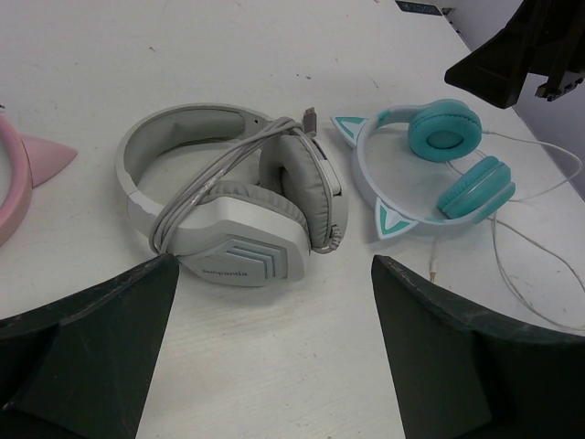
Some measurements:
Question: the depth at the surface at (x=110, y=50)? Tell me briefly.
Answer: It's about 41.8 centimeters away.

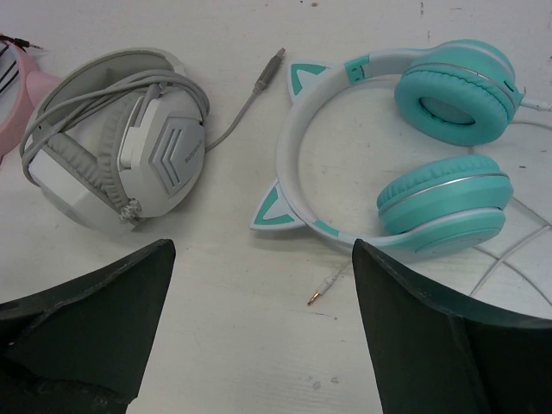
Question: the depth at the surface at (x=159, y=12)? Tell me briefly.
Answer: It's about 42.1 centimeters away.

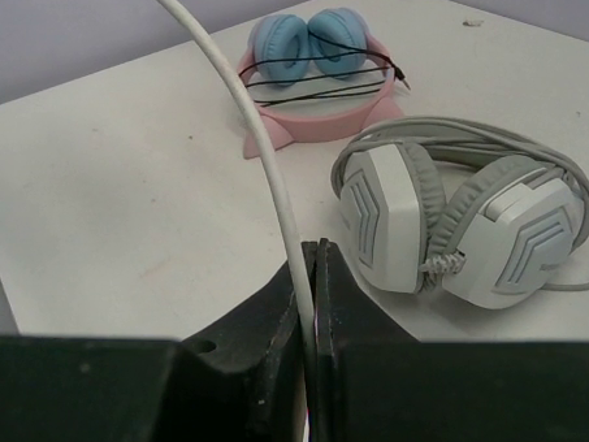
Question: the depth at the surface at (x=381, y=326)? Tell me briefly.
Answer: It's about 8.6 centimeters away.

